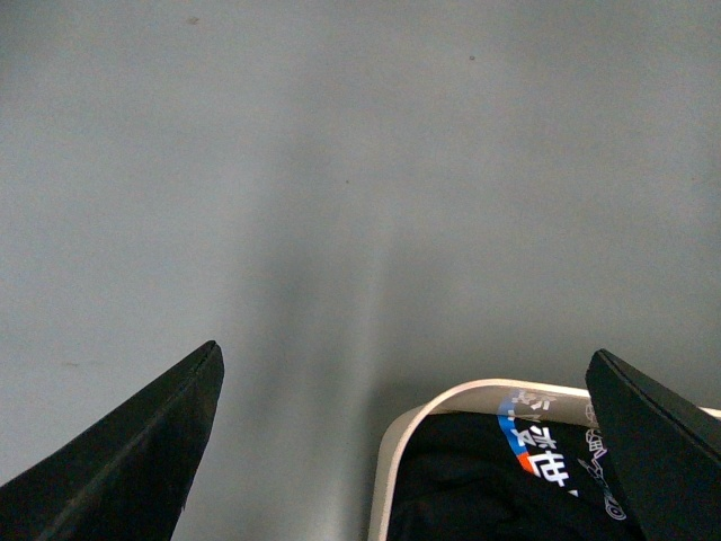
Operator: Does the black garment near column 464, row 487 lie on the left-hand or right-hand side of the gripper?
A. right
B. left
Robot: A.
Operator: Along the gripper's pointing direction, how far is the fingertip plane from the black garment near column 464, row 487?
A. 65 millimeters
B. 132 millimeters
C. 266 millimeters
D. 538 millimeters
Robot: B.
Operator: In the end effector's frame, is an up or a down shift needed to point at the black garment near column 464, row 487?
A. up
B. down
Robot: B.
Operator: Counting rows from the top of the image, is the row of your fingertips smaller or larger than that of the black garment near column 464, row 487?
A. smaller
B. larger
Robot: A.
